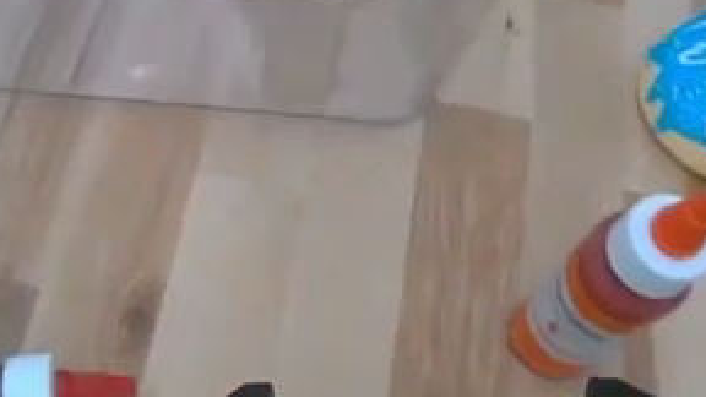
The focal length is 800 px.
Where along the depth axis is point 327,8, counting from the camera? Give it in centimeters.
26.3 cm.
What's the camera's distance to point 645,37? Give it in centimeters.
38.4 cm.
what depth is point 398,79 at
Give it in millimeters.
311 mm.
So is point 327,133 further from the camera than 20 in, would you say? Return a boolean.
False
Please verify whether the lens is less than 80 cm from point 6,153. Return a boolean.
True
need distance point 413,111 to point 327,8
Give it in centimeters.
8.8 cm.
